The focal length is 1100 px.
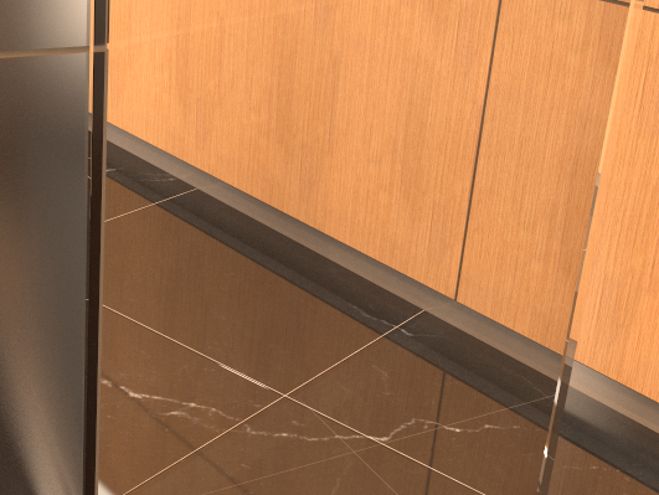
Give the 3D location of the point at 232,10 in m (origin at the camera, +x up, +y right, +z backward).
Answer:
(0.29, -0.12, -1.34)

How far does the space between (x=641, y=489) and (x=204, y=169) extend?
4.44 feet

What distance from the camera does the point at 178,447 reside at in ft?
5.43

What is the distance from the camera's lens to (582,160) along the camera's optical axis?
1.02 meters

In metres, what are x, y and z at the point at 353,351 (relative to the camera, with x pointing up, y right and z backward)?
(-0.12, 0.03, -1.32)

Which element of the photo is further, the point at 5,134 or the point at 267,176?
the point at 5,134

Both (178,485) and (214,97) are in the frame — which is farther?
(178,485)

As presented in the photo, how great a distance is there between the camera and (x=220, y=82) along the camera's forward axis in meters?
1.39

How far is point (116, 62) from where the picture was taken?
61.3 inches

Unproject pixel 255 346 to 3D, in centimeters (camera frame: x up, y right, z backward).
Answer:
(-13, -10, -146)

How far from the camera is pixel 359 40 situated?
1193mm

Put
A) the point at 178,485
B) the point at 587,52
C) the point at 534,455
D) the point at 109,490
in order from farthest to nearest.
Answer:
the point at 109,490 > the point at 178,485 > the point at 534,455 > the point at 587,52

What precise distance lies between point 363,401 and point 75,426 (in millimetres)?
732

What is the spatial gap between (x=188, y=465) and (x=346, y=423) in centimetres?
39

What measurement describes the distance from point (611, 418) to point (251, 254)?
1.45 metres

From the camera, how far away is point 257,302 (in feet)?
4.70

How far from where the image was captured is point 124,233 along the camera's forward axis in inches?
64.5

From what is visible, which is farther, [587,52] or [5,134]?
[5,134]

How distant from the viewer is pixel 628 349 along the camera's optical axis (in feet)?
8.22

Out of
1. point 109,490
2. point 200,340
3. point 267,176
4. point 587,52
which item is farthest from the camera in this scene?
point 109,490

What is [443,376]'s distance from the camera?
3.99 ft

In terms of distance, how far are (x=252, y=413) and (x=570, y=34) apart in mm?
723

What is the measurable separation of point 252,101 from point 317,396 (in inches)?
14.8
